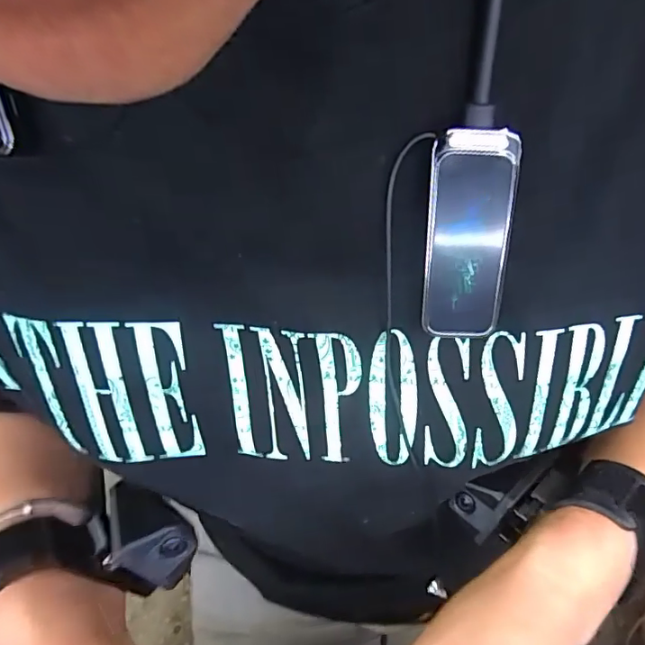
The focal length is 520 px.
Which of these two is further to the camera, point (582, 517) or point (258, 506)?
point (258, 506)

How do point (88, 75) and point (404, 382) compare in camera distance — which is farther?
point (404, 382)

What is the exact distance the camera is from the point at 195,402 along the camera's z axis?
8.59 inches

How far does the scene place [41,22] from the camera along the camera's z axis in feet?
0.268

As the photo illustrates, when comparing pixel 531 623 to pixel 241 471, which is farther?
pixel 241 471

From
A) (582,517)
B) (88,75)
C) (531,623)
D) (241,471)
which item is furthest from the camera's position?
(241,471)

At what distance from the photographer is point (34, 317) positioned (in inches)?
8.24

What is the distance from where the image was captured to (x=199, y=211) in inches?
7.24

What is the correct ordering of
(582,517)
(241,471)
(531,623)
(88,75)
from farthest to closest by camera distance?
(241,471)
(582,517)
(531,623)
(88,75)

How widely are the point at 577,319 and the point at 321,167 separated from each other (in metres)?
0.107

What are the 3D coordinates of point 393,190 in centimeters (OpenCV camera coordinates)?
(2.3, -4.0, 17.1)

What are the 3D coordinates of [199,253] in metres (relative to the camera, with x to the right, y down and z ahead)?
(-0.040, -0.021, 0.191)

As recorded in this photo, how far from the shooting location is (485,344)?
190 mm

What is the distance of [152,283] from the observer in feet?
0.655

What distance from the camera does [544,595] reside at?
0.559ft

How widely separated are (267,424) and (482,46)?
153 millimetres

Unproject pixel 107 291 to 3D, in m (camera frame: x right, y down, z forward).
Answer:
(-0.074, -0.009, 0.203)

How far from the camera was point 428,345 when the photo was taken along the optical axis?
0.634ft

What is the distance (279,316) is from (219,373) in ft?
0.123

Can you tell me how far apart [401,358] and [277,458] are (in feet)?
0.242

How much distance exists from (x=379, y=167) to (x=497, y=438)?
0.112 meters

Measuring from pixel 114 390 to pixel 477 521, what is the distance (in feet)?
0.551

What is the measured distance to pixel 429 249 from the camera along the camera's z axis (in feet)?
0.568
